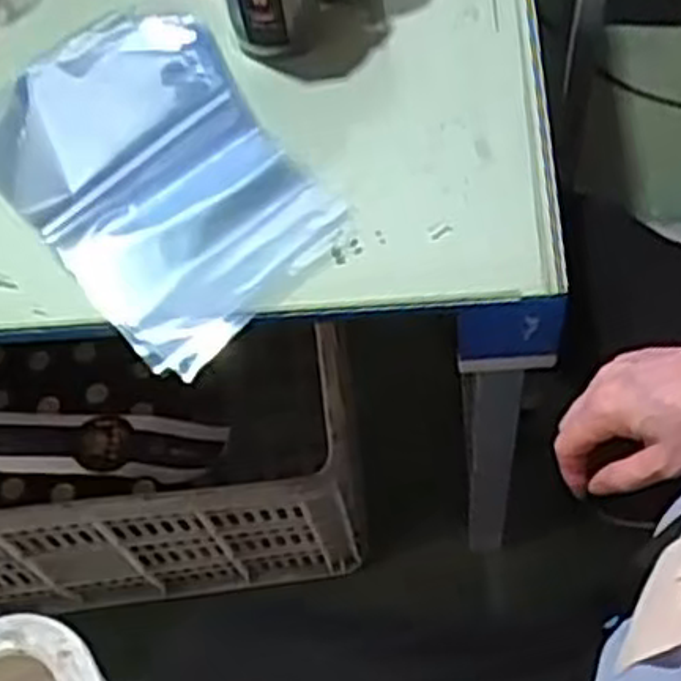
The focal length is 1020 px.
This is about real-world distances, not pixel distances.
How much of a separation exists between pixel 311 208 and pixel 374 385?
0.373 metres

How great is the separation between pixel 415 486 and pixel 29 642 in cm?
71.1

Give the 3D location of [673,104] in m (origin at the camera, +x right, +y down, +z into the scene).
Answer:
(0.472, -0.327, 1.466)

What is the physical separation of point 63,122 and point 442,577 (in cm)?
68.4

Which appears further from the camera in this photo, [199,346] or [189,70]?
[189,70]

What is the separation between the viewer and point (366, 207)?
69.4cm

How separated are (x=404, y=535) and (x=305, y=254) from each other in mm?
555

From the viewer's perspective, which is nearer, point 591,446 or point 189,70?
point 591,446

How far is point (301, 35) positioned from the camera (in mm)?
765

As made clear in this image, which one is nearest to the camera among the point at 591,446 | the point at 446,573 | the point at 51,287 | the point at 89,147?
the point at 591,446

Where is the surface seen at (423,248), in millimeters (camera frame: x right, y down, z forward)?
(55, -58, 679)

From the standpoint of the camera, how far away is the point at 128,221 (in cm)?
68.8

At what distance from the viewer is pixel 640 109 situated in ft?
4.797

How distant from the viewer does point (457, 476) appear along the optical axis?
112.4cm

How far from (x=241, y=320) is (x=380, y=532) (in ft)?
1.779

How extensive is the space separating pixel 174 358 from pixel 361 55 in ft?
0.879

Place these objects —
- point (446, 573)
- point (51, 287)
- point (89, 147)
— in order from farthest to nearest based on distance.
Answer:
1. point (446, 573)
2. point (89, 147)
3. point (51, 287)

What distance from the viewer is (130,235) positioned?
27.09 inches

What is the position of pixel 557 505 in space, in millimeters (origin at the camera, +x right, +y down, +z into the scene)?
(269, 205, 1234)

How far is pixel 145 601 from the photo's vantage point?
1164mm

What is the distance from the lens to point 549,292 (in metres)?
0.658

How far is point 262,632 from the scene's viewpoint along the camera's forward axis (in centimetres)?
113.5
